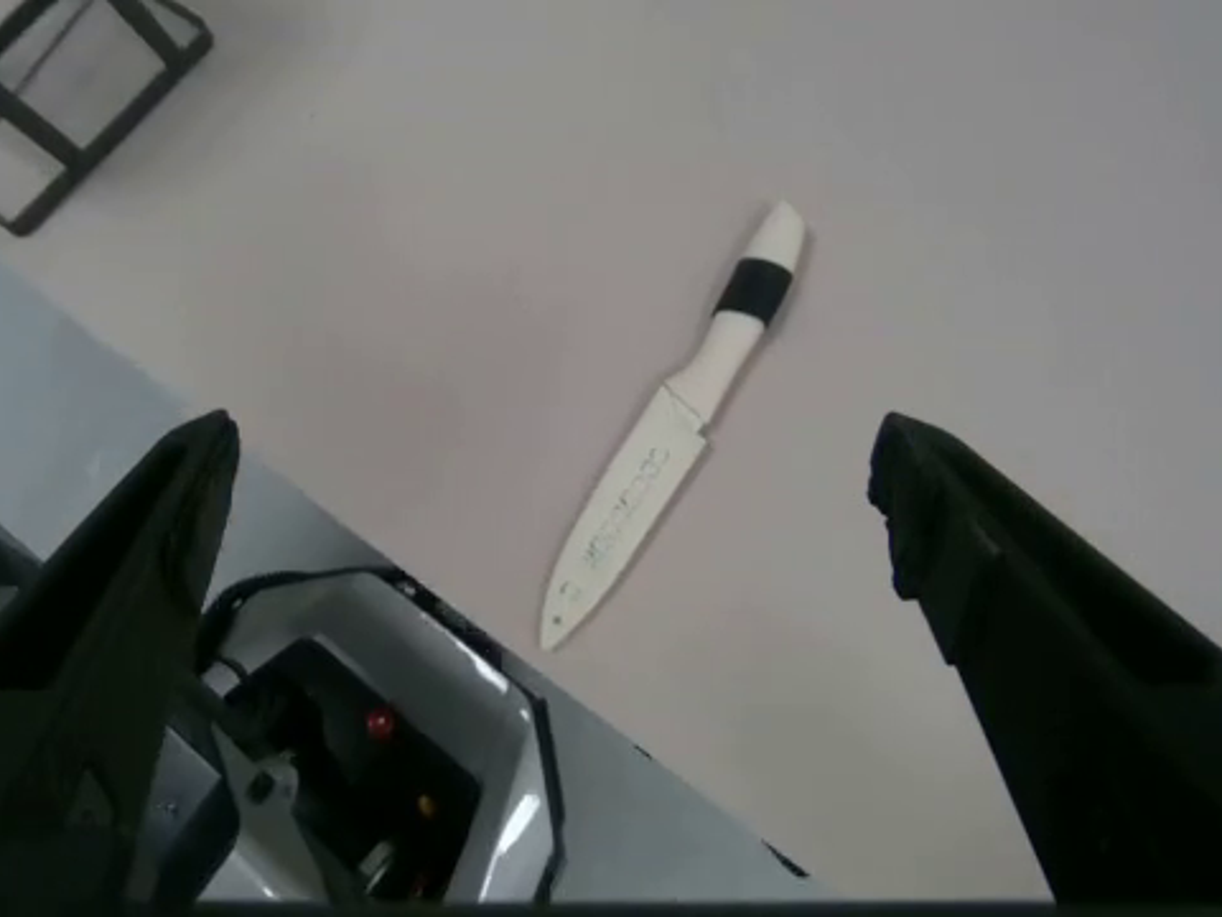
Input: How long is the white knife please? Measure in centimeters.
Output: Maybe 19.1 centimeters.
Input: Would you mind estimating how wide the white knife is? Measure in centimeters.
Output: Maybe 2.6 centimeters.
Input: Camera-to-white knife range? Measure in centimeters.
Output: Somewhere near 32.3 centimeters.
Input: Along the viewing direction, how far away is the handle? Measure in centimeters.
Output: Approximately 32.1 centimeters.
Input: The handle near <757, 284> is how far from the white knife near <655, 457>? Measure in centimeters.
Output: It comes to 7.7 centimeters.
